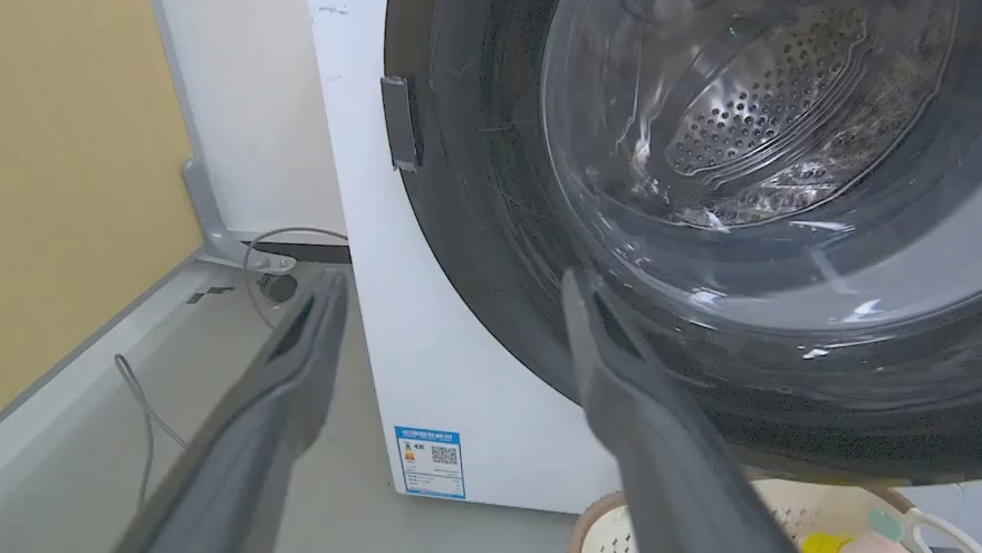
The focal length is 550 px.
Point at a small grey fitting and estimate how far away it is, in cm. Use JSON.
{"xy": [401, 121], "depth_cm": 35.6}
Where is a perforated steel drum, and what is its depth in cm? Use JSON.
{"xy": [760, 112], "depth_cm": 39.3}
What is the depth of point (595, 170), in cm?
42.0
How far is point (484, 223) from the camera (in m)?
0.392
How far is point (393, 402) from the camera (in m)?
0.546
